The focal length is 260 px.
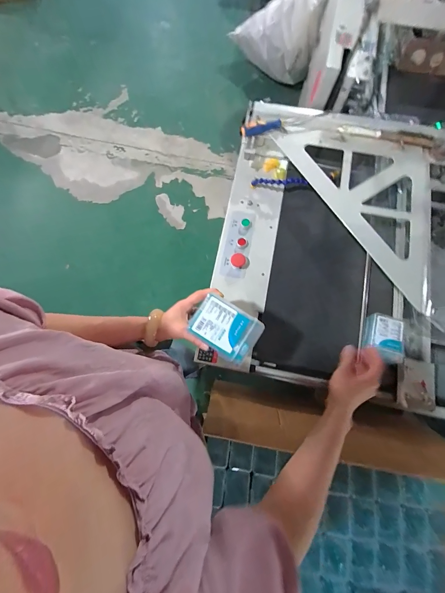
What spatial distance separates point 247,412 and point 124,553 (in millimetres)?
435

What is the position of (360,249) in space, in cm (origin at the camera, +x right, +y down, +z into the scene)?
(35.9, -12.3, 68.0)

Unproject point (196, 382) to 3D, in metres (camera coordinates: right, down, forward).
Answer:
(-0.125, 0.415, 1.257)

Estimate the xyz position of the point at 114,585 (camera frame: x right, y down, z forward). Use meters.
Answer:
(-0.069, 0.184, 0.167)

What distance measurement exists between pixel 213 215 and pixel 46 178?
3.608 feet

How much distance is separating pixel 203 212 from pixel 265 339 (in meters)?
1.087

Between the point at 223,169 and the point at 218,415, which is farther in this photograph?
the point at 223,169

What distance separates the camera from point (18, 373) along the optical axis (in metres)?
0.199

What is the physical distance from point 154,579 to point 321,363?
0.532 meters

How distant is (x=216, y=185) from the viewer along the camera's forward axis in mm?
1588

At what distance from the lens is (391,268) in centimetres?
64.9

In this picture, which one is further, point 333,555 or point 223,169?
point 223,169

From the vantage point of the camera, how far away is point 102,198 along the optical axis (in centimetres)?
158.9

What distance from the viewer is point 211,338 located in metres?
0.397

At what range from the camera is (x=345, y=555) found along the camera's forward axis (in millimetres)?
542

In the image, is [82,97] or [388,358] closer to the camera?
[388,358]

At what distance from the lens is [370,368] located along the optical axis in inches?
18.00

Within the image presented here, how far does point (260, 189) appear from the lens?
759 mm

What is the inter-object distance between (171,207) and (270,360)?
121.2 centimetres

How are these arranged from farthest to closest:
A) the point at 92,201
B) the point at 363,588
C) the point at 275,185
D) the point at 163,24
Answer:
the point at 163,24
the point at 92,201
the point at 275,185
the point at 363,588

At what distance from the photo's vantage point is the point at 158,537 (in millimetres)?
209

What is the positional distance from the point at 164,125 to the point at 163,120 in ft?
0.159

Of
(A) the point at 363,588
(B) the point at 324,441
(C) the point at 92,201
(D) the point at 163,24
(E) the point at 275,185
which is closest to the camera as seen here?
(B) the point at 324,441
